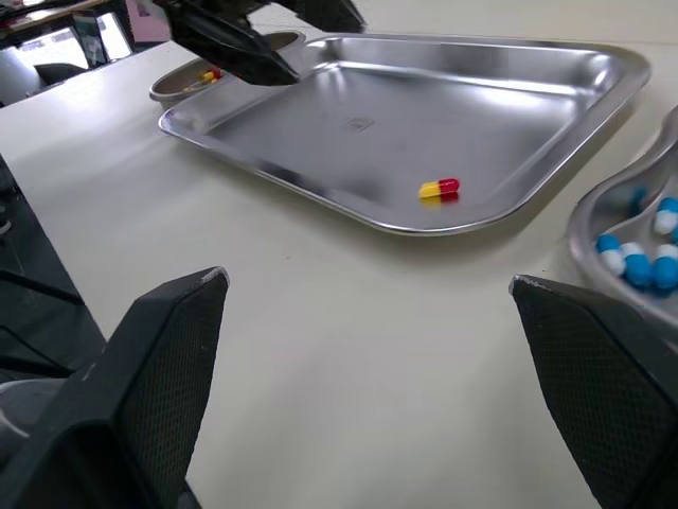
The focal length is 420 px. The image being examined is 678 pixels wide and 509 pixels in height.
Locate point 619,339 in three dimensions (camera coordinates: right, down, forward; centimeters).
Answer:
(4.5, 1.3, 6.5)

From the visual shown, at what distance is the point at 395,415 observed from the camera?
13.6 cm

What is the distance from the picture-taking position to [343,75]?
0.403 meters

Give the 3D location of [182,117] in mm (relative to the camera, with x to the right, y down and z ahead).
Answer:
(-131, -119, 350)

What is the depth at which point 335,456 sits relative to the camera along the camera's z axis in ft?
0.427

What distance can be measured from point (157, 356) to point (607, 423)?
0.241 feet

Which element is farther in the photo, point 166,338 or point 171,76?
point 171,76

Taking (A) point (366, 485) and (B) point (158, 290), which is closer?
(B) point (158, 290)

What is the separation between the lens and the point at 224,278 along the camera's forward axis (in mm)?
97

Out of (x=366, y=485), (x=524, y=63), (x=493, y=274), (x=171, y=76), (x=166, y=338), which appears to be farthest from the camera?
(x=171, y=76)

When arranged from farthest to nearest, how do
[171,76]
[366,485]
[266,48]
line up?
1. [171,76]
2. [266,48]
3. [366,485]

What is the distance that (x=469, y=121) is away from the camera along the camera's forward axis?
10.87 inches

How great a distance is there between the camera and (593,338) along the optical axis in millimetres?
70

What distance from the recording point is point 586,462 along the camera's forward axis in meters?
0.073

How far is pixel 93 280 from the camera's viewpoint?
0.235 metres

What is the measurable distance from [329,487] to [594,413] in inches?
3.24

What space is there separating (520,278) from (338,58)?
38.4 centimetres

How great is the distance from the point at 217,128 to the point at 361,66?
0.528 ft

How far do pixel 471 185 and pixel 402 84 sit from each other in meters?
0.172

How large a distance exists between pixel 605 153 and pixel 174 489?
0.241 metres

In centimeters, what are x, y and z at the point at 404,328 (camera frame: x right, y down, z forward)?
(2.6, 2.8, 16.1)

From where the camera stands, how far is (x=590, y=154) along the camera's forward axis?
0.705 feet

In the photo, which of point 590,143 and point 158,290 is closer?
point 158,290
